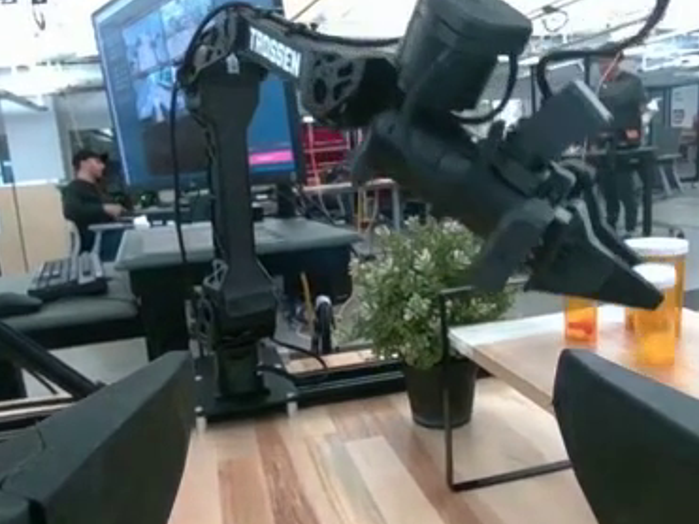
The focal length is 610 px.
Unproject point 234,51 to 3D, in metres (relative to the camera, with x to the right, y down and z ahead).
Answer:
(-0.113, -0.205, 0.592)

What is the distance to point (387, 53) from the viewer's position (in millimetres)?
425

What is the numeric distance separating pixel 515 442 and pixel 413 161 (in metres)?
0.35

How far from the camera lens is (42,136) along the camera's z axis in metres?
4.53

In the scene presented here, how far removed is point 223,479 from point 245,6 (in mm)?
464

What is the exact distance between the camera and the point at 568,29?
498.0 centimetres

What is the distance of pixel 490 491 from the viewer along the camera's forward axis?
53.8 cm

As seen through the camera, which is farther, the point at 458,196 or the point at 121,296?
the point at 121,296

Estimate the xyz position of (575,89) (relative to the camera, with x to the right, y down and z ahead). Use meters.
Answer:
(0.138, -0.105, 0.379)

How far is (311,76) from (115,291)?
0.85m

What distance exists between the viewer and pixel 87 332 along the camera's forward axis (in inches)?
41.91

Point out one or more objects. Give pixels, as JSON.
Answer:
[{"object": "person", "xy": [93, 195]}]

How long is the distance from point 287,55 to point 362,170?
15.3cm

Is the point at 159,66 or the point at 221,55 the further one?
the point at 159,66

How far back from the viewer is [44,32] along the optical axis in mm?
4504

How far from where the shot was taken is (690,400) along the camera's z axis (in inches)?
3.34

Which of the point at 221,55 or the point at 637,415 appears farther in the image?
the point at 221,55

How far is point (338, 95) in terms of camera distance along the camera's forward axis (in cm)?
44.3
